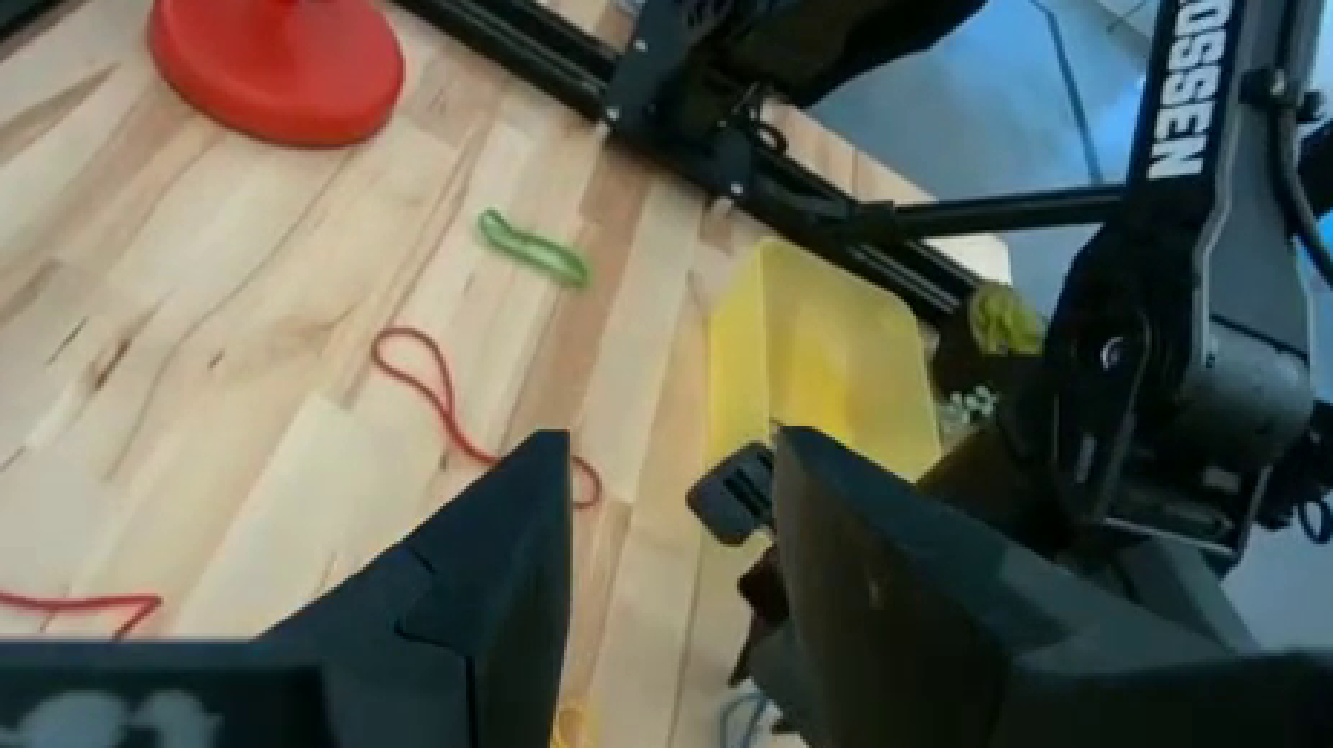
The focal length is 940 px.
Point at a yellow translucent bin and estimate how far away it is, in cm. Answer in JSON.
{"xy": [813, 332], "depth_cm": 66.4}
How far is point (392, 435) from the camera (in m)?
0.457
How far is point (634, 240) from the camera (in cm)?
63.9
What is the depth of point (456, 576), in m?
0.069
